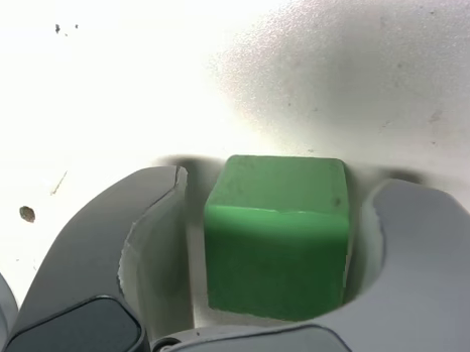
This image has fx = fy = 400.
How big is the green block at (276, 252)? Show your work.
Real span ≈ 5.3 cm
Edge pixels: (274, 317), (279, 157)
Span in pixels = √((279 - 274)² + (317 - 157)²) = 160 px
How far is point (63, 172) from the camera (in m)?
0.171
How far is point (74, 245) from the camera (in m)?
0.089
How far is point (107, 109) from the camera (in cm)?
15.1
